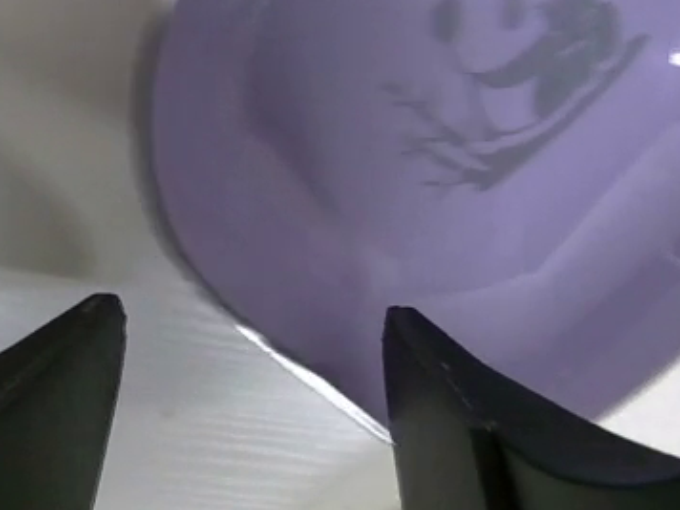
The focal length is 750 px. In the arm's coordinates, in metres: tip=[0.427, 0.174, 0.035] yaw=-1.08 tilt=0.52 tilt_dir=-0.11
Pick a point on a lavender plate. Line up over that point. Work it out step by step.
Lavender plate: pixel (518, 58)
Going straight down, the gripper lands at: (227, 274)
Error right in the picture ≈ 0.064 m
Error up in the picture ≈ 0.043 m
Picture right, in the arm's axes = (cos(yaw), sin(yaw)) = (cos(-1.08), sin(-1.08)) = (0.471, -0.882)
Picture up, in the arm's axes = (-sin(yaw), cos(yaw)) = (0.882, 0.471)
Move = error right × picture right + error up × picture up = 0.064 × (0.471, -0.882) + 0.043 × (0.882, 0.471) = (0.068, -0.036) m
Target = tip + move = (0.427, 0.174) + (0.068, -0.036) = (0.495, 0.138) m
Distance to move = √(0.068² + (-0.036)²) = 0.077 m
Lined up to begin with (within 0.02 m)? 0.077 ≥ 0.02, so no
